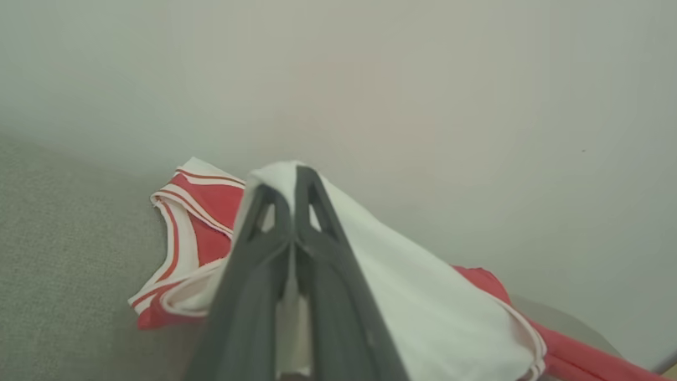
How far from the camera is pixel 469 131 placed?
602mm

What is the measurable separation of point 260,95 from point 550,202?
0.522m

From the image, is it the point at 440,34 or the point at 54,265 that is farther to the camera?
the point at 440,34

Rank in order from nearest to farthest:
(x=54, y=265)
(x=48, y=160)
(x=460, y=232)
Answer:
(x=54, y=265), (x=48, y=160), (x=460, y=232)

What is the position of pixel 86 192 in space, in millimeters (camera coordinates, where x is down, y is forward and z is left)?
(2, 279, 188)

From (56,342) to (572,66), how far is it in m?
0.667

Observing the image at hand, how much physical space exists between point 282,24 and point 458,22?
220 mm

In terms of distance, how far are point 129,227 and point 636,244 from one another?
3.026 feet

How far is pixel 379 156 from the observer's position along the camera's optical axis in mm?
579

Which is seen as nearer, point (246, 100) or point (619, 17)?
point (246, 100)

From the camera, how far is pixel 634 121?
0.688 meters

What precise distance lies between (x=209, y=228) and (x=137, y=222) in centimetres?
6.1

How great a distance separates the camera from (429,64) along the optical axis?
1.736 ft

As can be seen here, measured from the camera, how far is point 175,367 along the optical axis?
21.0 centimetres

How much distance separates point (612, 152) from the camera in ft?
2.322

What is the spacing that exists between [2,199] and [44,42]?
24.2cm

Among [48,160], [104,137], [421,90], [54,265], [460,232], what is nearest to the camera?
[54,265]

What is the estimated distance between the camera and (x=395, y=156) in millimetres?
587

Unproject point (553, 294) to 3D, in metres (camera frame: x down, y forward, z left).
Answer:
(0.201, 0.864, -0.413)

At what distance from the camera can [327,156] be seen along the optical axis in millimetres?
553

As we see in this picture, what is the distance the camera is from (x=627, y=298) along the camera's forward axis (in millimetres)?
949

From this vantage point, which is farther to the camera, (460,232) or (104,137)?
(460,232)

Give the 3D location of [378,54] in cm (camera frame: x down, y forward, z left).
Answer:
(-16.8, 50.0, -4.8)
